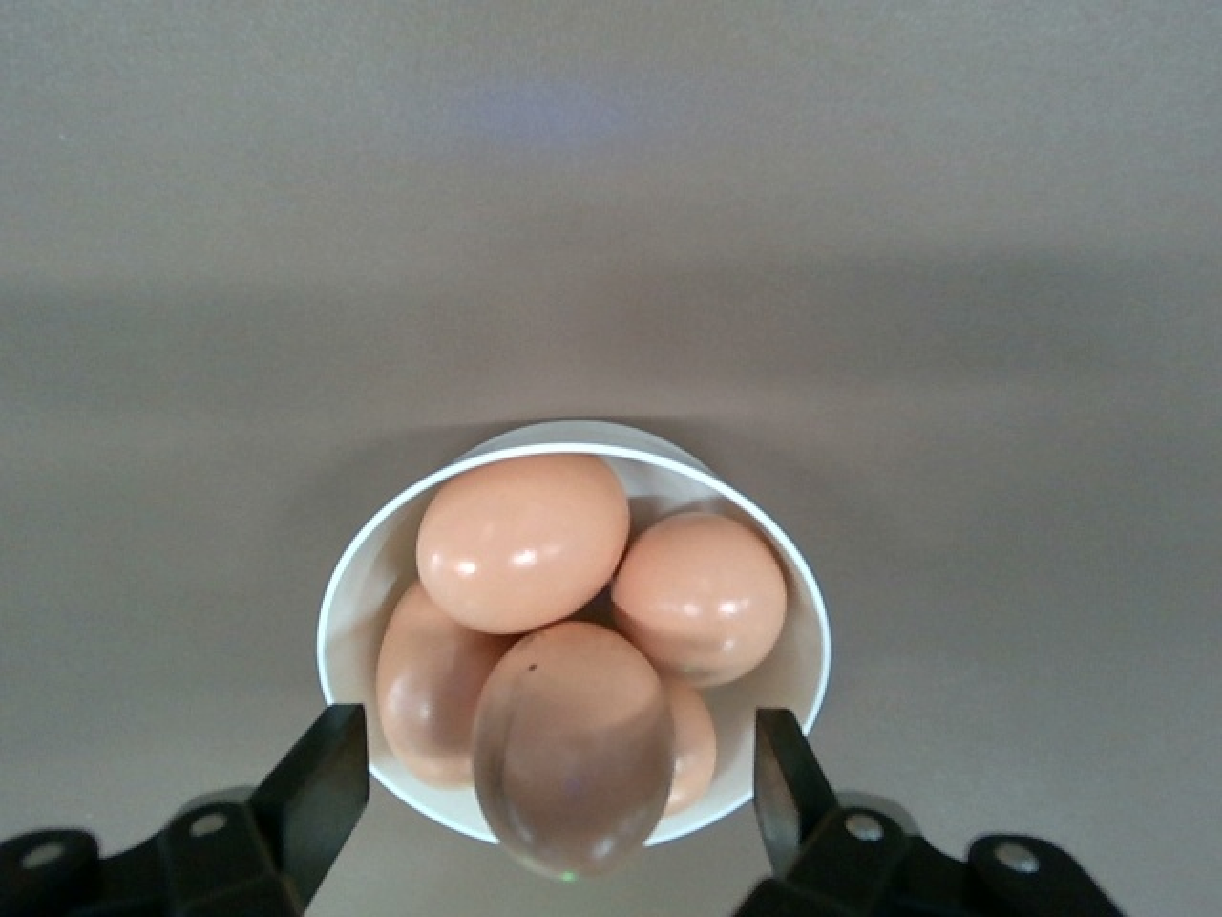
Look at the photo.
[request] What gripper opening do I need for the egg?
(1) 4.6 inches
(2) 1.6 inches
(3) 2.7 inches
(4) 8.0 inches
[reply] 2
